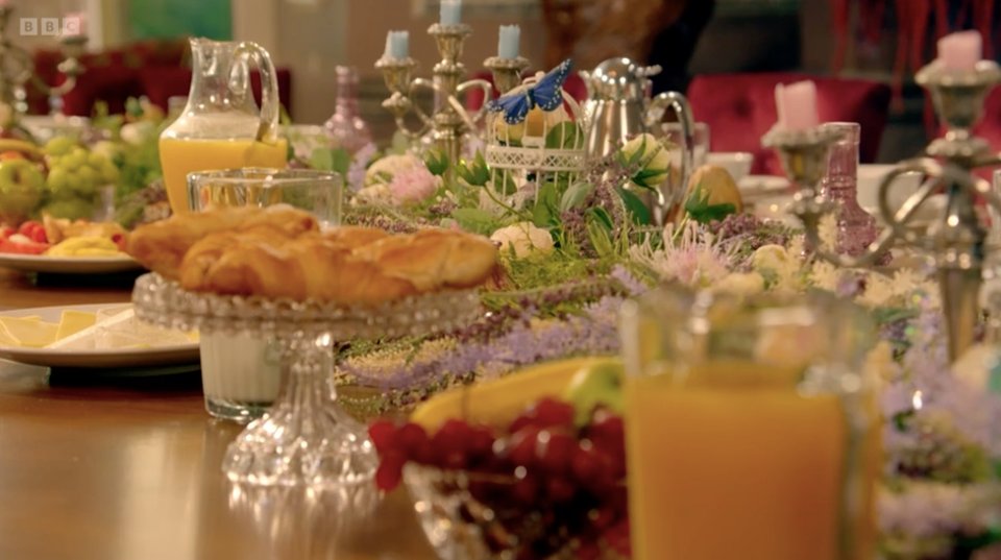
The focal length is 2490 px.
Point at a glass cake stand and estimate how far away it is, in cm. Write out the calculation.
Pixel: (304, 370)
Opposite edges: (136, 314), (467, 323)
Size in pixels = sqrt((467 - 136)**2 + (323 - 314)**2) = 331 px
True size ~ 21.3 cm
Depth = focal length * true size / size in pixels = 2490 * 21.3 / 331 = 160.2 cm
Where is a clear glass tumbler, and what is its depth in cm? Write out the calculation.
Pixel: (246, 354)
Opposite edges: (232, 418), (273, 170)
Size in pixels = sqrt((273 - 232)**2 + (418 - 170)**2) = 251 px
True size ~ 18.0 cm
Depth = focal length * true size / size in pixels = 2490 * 18.0 / 251 = 178.6 cm
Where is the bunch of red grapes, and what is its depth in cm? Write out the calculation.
Pixel: (528, 478)
Opposite edges: (369, 434), (626, 503)
Size in pixels = sqrt((626 - 369)**2 + (503 - 434)**2) = 266 px
True size ~ 14.3 cm
Depth = focal length * true size / size in pixels = 2490 * 14.3 / 266 = 133.9 cm
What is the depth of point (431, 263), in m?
1.56
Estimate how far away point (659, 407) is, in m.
1.20
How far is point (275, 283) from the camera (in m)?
1.54
